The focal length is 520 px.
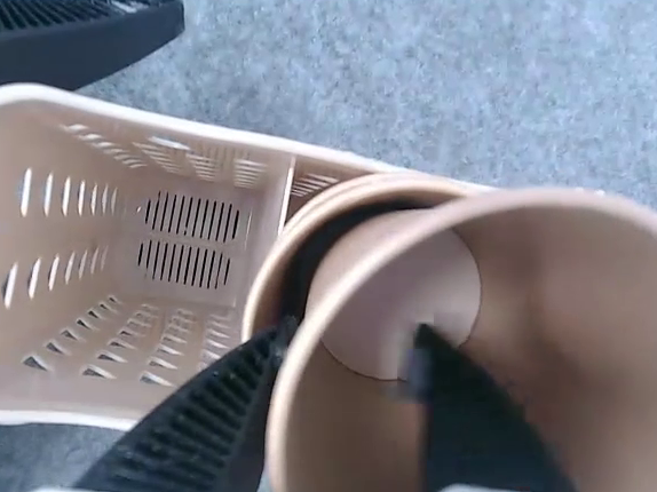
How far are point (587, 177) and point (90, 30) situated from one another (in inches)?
11.38

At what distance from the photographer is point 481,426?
0.094 meters

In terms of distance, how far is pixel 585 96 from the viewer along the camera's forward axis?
0.326 meters

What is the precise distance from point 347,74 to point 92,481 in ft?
0.838

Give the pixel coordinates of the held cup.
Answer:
(530,315)

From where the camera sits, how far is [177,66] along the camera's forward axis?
271 mm

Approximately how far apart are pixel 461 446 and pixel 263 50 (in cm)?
24.6

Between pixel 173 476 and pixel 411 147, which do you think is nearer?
pixel 173 476

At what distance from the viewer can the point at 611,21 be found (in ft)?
1.081

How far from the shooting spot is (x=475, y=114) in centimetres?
30.9

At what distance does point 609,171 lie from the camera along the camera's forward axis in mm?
330

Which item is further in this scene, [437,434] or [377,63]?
[377,63]

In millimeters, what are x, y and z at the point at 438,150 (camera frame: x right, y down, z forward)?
(64, -55, 303)

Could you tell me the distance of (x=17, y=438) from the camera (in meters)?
0.261

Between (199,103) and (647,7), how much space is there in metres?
0.287

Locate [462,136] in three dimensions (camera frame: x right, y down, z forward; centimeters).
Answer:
(7.9, -6.4, 30.7)

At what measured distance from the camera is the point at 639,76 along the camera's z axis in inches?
13.15
